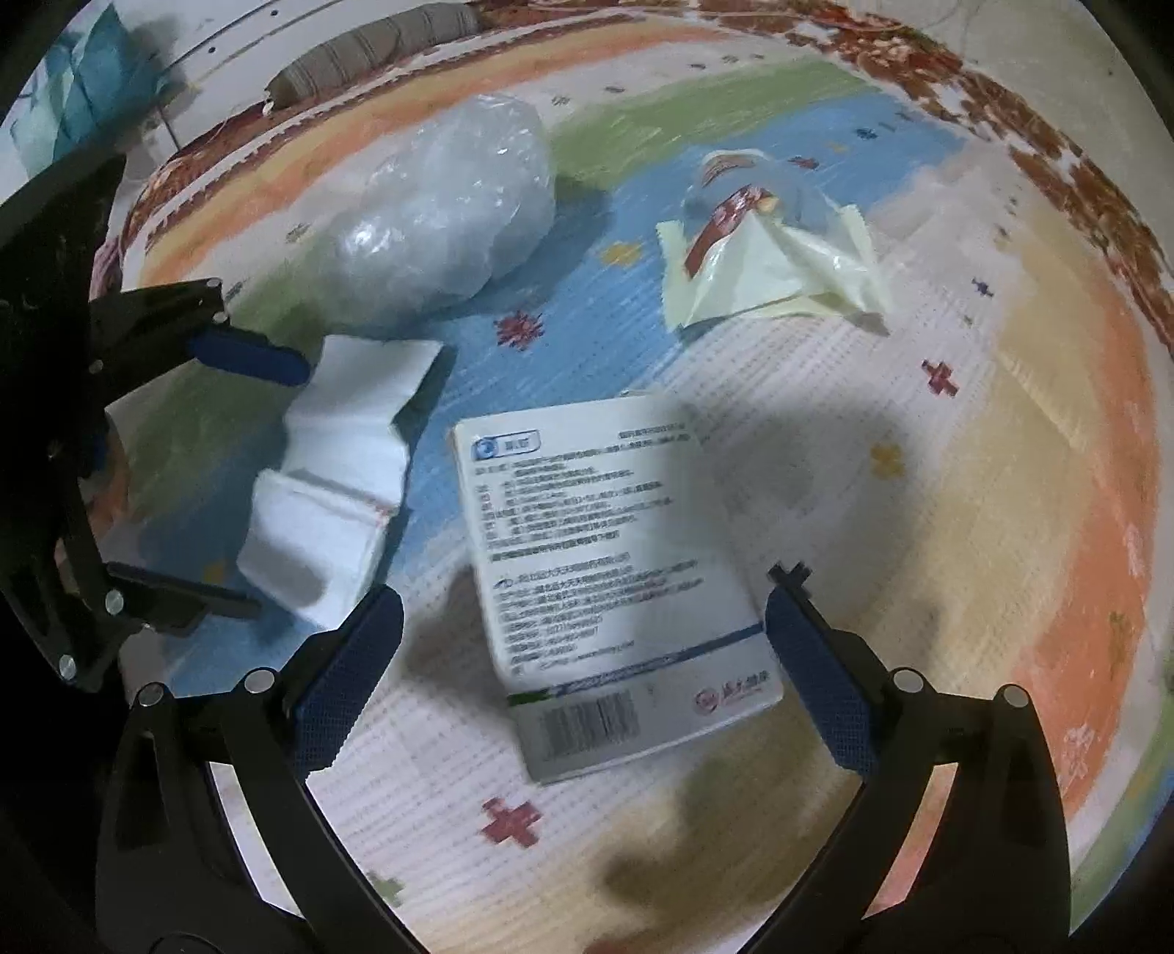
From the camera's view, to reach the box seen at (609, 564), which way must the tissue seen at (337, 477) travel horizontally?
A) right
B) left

A

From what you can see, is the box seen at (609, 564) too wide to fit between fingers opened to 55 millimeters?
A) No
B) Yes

B

